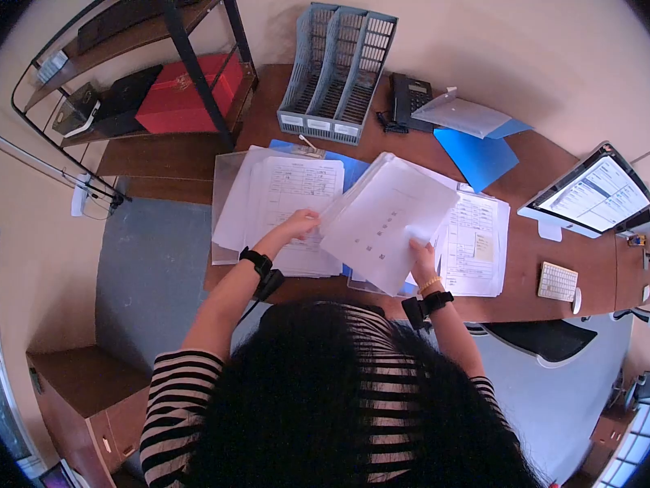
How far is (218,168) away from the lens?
63.4 centimetres

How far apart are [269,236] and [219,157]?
0.342 metres

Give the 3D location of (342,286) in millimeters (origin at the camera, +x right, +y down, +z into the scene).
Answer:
(43, 105, 611)

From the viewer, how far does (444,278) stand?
604 mm

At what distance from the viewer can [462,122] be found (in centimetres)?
55.0

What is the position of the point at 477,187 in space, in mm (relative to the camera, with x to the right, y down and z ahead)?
(464, -172, 645)

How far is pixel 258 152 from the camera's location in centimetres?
62.8

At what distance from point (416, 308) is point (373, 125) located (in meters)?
0.524

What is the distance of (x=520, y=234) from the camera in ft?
2.134

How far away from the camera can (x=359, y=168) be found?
648 millimetres

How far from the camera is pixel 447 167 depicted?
0.647m

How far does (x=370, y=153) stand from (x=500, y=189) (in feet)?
1.556

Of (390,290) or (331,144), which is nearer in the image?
(390,290)

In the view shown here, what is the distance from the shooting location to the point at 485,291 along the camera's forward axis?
1.961 feet

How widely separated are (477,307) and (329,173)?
0.593m

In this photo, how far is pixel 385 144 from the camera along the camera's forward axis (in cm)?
65.1

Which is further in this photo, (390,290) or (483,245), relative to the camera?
(483,245)

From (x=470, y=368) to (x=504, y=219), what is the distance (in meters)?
0.515

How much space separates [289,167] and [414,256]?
38.5 cm

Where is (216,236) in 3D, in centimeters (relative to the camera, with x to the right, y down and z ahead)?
(-28.4, -1.9, 61.0)
